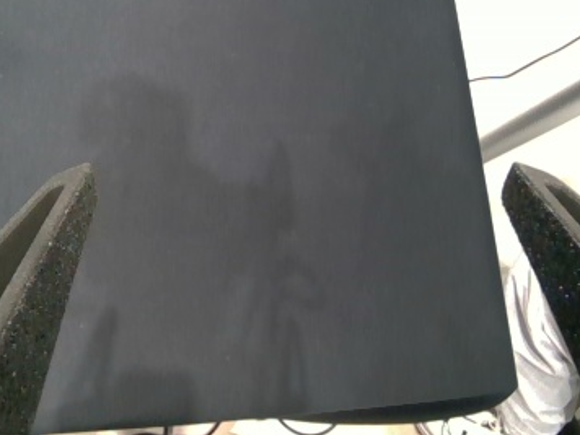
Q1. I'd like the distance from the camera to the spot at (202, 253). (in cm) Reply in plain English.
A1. In this image, the depth of the spot at (202, 253) is roughly 30.5 cm.

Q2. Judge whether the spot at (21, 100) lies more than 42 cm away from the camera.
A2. no

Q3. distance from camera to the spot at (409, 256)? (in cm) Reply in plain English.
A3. From where the picture was taken, the spot at (409, 256) is about 34.7 cm away.

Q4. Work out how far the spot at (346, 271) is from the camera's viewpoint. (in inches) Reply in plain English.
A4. The distance from the camera to the spot at (346, 271) is 13.0 in.

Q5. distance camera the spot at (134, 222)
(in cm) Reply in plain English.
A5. The depth of the spot at (134, 222) is 29.6 cm.

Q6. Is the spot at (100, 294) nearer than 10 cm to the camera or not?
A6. no

